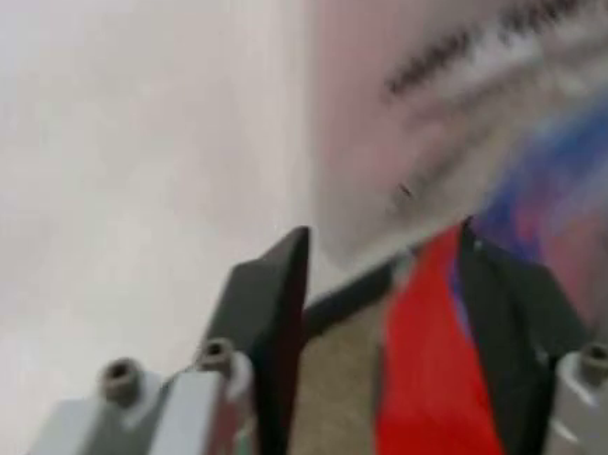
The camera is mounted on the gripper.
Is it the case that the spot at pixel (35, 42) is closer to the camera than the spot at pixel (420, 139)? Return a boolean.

True

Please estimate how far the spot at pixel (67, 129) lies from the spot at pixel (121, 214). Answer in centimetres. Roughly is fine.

6 cm

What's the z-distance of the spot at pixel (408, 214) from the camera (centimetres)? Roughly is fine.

32 cm

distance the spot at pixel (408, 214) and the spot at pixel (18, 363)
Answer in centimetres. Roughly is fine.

29 cm

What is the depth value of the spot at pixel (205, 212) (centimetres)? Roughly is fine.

34 cm

